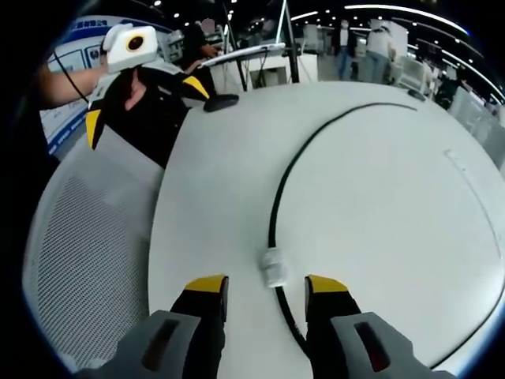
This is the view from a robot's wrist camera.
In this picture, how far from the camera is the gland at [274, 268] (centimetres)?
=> About 12.0 cm
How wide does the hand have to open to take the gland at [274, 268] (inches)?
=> About 0.7 in
